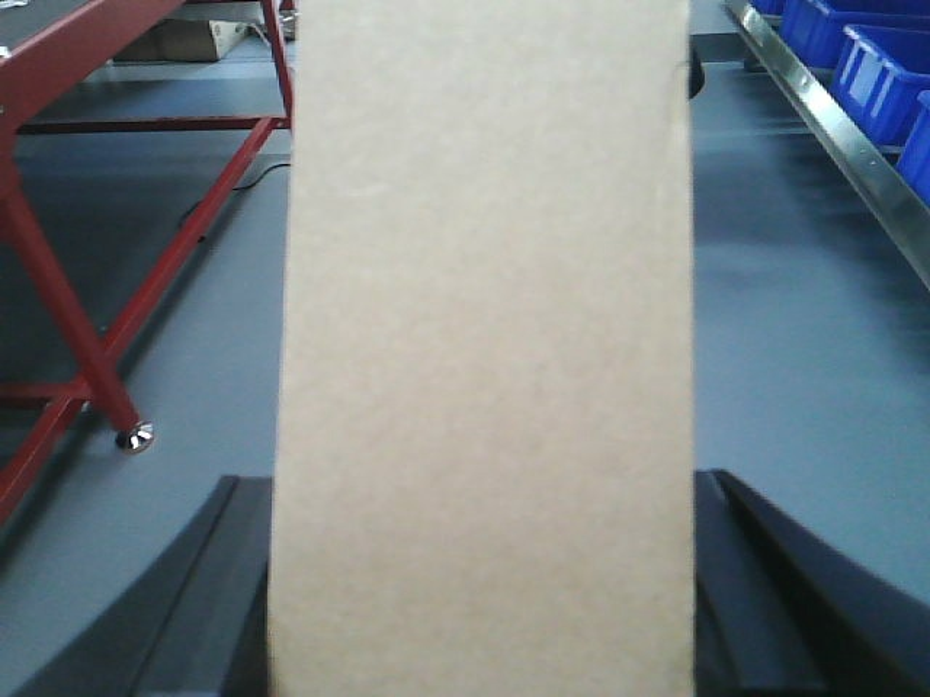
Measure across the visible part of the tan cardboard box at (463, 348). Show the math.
True size ≈ 4.7 cm
Edge pixels: (282, 348), (692, 348)
Apparent size = 692 − 282 = 410 px
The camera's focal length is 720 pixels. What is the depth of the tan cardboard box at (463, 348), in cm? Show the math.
Depth = focal length × true size ÷ apparent size = 720 × 4.7 ÷ 410 = 8.3 cm
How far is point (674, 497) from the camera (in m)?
0.081
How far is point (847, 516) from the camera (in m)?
1.089
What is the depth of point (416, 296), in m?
0.082
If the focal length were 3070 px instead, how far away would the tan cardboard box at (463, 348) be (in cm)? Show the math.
Depth = focal length × true size ÷ apparent size = 3070 × 4.7 ÷ 410 = 35.2 cm
